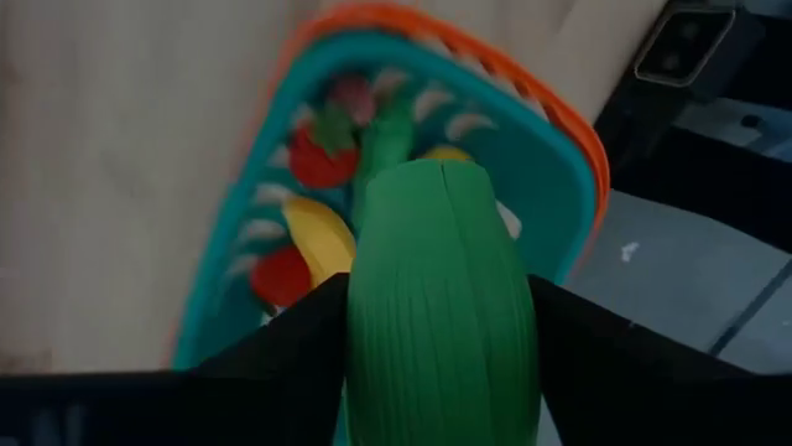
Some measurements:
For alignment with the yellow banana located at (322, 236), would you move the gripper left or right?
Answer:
left
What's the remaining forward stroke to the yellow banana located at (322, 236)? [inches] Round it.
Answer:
5 in
